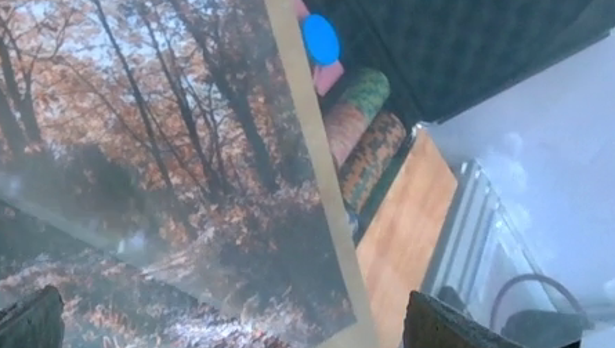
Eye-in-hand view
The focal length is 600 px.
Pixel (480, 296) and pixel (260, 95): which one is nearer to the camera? Pixel (260, 95)
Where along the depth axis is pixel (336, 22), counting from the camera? 59.5 centimeters
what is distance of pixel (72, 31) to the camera 35.8 centimeters
